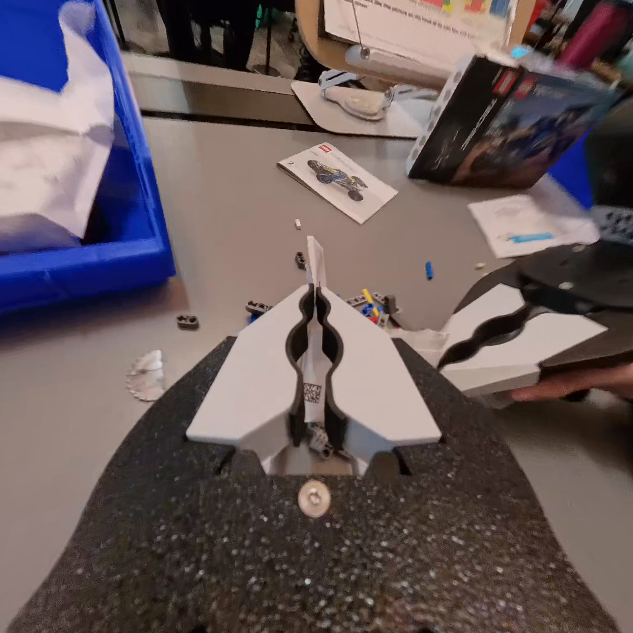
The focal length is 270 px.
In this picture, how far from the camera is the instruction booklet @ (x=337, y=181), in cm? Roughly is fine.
35 centimetres

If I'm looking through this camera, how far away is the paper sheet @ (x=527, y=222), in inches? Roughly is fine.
14 inches

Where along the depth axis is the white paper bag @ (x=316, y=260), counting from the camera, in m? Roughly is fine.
0.14 metres

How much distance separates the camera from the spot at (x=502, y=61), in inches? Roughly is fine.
11 inches

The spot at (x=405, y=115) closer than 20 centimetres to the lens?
Nope

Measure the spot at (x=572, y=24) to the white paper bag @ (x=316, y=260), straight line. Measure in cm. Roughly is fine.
430 centimetres

